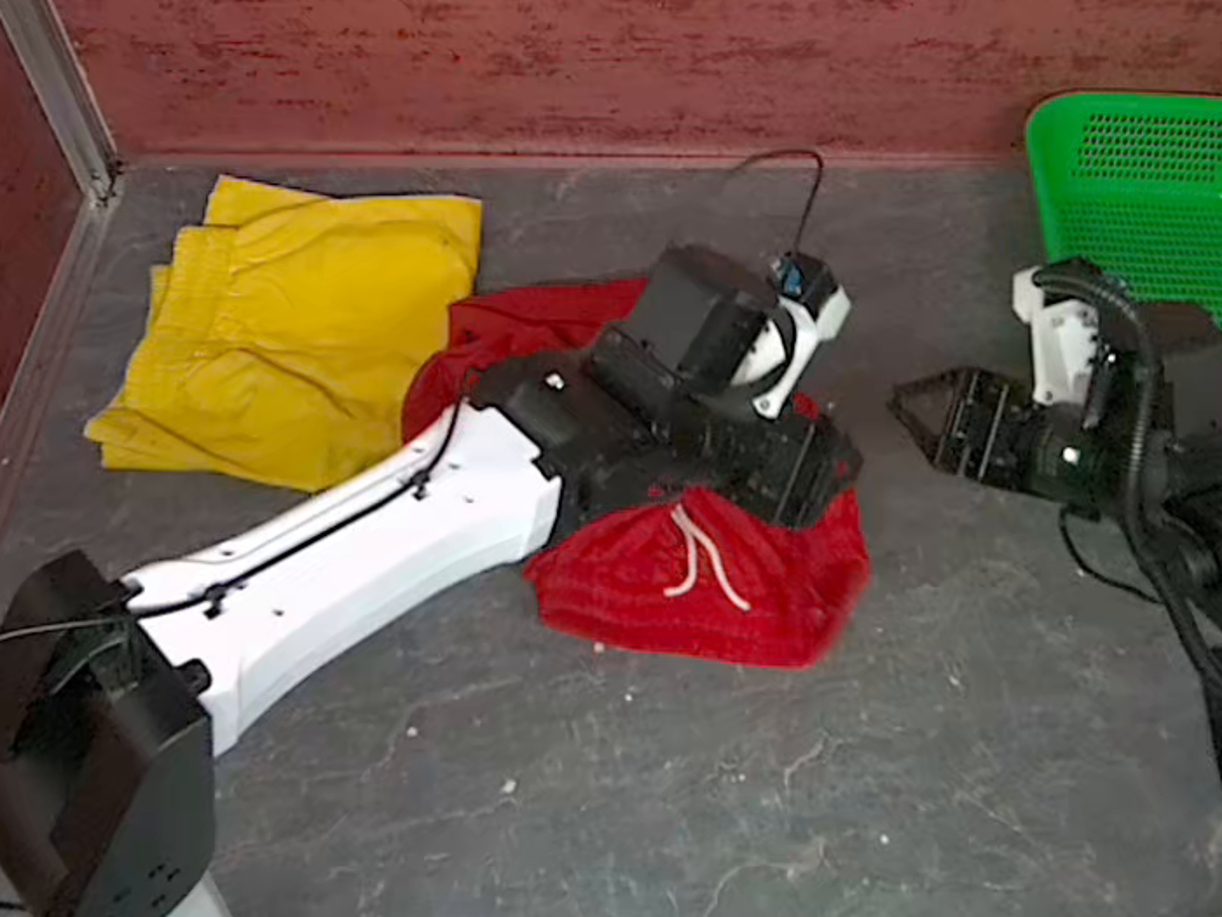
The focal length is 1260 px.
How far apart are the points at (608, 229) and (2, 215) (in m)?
0.533
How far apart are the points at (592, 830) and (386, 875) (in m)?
0.137
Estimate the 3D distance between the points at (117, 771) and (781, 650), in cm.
55.8
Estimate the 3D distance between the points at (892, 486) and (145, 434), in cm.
60.0
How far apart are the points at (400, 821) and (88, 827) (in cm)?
44.5
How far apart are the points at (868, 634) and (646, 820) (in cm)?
21.0
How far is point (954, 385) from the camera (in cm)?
76.0
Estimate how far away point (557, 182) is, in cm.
122.3
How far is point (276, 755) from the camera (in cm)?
87.2
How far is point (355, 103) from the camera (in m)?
1.222
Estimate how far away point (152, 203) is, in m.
1.206
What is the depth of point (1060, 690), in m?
0.908
